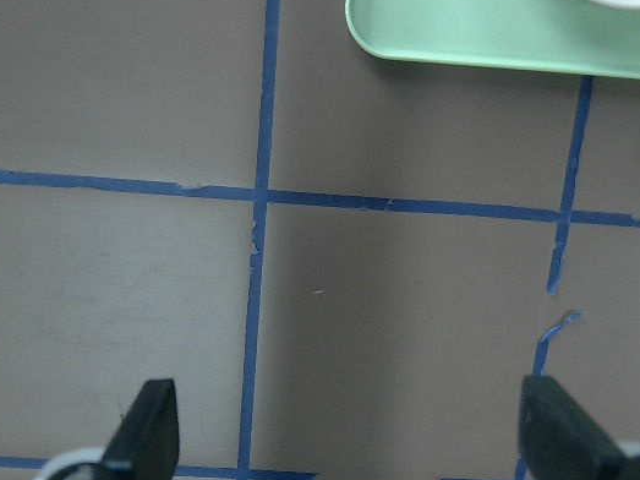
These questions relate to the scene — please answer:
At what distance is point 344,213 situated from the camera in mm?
446

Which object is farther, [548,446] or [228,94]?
[228,94]

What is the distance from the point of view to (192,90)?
425 millimetres

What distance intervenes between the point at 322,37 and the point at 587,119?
21.2cm

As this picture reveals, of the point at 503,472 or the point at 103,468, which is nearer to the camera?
the point at 103,468

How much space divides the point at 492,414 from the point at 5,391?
0.402 meters

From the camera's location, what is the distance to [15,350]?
44.8cm

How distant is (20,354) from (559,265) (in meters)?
0.438

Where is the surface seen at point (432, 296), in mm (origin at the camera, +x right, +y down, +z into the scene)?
(91, 46, 462)

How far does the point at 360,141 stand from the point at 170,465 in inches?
13.23

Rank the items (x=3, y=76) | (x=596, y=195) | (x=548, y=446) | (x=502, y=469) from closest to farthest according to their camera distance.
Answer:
(x=548, y=446)
(x=3, y=76)
(x=596, y=195)
(x=502, y=469)

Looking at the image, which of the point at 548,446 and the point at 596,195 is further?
the point at 596,195

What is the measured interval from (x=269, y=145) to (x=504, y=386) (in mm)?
277

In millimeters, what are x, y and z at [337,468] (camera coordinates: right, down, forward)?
(15, 195, 484)

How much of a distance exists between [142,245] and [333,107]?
0.180 meters

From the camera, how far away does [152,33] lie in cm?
41.7

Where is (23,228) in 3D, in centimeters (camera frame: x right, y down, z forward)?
(-22.7, -0.9, 43.3)

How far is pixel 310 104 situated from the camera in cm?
43.1

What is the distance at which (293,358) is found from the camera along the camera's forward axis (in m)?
0.464

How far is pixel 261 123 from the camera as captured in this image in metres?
0.431

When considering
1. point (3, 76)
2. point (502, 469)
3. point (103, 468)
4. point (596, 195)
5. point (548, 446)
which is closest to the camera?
point (103, 468)

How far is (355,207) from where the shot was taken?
0.446 m

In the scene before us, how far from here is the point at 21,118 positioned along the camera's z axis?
421 mm
